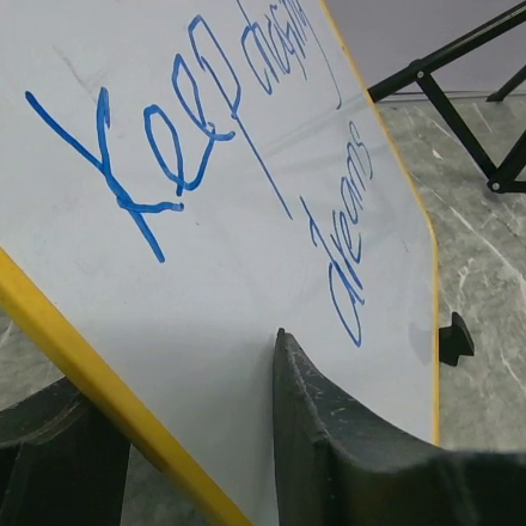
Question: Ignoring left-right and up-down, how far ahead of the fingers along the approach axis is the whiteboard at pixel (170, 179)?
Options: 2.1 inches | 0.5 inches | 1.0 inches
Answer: 1.0 inches

